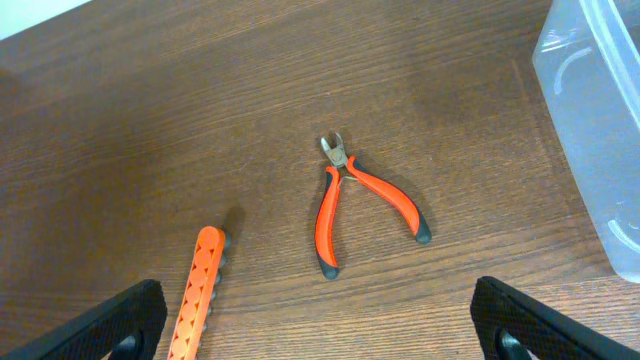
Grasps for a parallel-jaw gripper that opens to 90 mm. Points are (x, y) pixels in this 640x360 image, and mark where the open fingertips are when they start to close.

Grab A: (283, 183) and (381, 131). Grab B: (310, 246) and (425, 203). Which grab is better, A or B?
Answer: B

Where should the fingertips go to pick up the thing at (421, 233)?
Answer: [[305, 236], [410, 183]]

